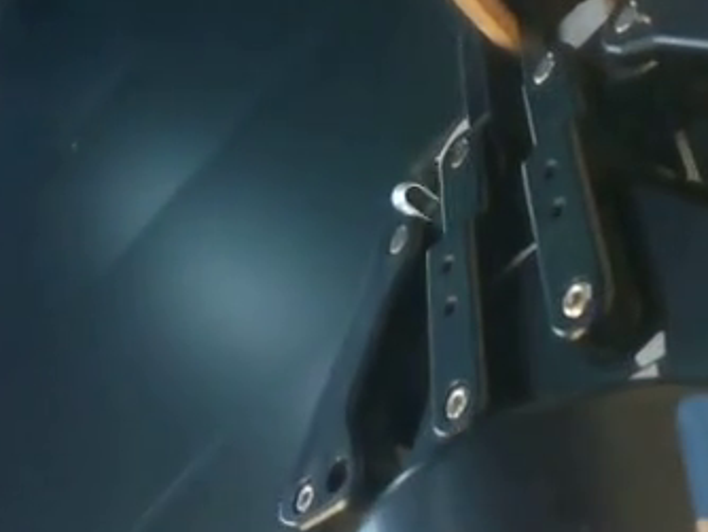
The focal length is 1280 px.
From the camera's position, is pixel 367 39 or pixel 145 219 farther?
pixel 145 219

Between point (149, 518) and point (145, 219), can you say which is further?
point (145, 219)

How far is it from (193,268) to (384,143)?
1.520 feet

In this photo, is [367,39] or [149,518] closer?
[149,518]

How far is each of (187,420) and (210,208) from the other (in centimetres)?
51.5

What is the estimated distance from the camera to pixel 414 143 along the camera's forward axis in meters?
2.079

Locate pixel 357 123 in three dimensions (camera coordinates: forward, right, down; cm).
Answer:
(224.4, 0.5, -24.9)

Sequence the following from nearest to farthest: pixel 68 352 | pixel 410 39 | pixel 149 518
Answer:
1. pixel 149 518
2. pixel 410 39
3. pixel 68 352

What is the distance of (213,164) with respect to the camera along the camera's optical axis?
2.562 m

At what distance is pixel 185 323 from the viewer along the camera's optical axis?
89.60 inches

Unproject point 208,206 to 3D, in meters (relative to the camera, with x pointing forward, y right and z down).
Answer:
(2.471, -0.279, -0.114)

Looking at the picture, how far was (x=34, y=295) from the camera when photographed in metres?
2.814

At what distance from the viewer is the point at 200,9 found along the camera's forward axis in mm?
3076

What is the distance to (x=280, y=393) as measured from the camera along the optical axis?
1.956 meters

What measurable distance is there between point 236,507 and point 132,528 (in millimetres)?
241

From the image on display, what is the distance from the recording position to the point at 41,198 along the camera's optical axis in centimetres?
313.4

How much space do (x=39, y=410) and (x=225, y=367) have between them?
1.836ft

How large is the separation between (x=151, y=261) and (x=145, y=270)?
0.022m

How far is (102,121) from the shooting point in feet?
10.321

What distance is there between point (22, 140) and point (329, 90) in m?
1.391

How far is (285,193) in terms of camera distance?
2290 mm

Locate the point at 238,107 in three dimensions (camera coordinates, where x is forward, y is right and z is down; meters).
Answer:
(2.623, -0.236, -0.325)

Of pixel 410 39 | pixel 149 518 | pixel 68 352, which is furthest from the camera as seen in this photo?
pixel 68 352
